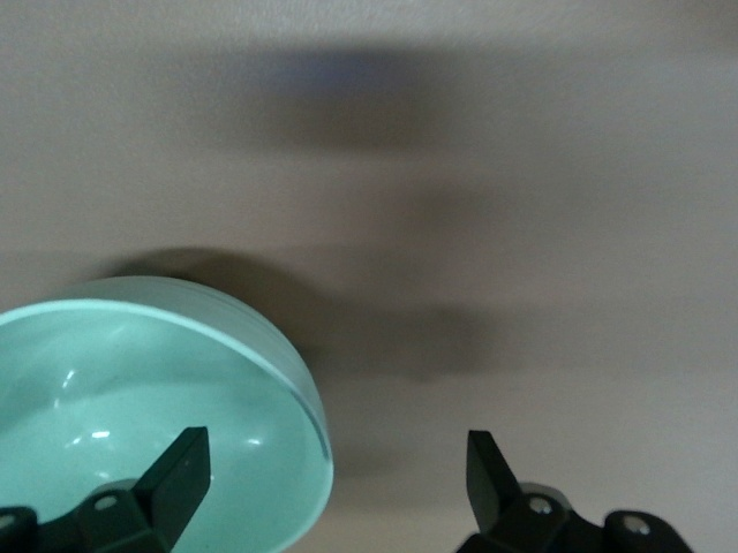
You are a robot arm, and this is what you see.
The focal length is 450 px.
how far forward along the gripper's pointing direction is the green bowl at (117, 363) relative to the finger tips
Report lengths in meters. 0.026 m.
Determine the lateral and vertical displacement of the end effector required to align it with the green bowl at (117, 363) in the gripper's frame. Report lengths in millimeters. Move 96 mm left and 21 mm up.
